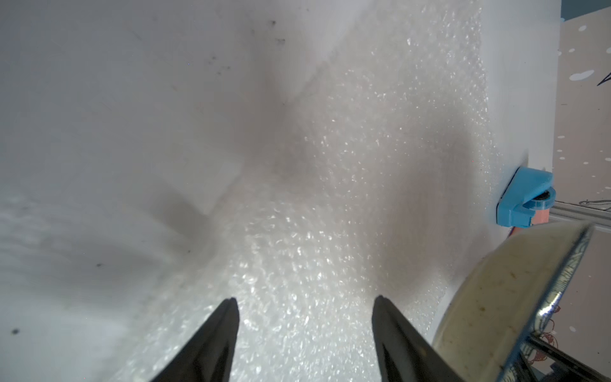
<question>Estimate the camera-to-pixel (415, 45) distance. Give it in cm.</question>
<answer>~15 centimeters</answer>
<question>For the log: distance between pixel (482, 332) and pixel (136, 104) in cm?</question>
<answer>~18 centimeters</answer>
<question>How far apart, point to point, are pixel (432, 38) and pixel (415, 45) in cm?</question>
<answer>~2 centimeters</answer>
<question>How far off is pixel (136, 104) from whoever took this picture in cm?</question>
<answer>~8 centimeters</answer>
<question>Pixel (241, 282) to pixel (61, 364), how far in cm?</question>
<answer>~7 centimeters</answer>
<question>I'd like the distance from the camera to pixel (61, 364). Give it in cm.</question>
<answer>~8 centimeters</answer>
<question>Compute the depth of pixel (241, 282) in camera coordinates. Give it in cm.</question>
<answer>~12 centimeters</answer>
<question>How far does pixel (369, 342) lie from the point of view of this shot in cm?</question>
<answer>~20 centimeters</answer>
